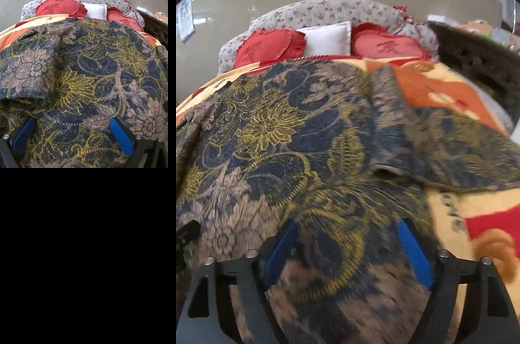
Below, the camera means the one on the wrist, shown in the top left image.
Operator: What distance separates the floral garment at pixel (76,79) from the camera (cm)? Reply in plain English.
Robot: Depth: 14 cm.
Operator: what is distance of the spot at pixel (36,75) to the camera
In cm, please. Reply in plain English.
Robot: Roughly 10 cm.
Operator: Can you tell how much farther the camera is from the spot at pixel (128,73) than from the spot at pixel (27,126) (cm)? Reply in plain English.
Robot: Around 8 cm deeper.
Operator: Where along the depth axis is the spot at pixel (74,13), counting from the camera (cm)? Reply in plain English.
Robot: Approximately 47 cm.
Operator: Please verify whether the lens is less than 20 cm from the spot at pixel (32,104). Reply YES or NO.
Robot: YES
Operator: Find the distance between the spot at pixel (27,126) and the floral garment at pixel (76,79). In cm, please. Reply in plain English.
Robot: Somewhere around 10 cm.
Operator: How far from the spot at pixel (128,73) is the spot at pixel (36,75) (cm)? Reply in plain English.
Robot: I get 15 cm.
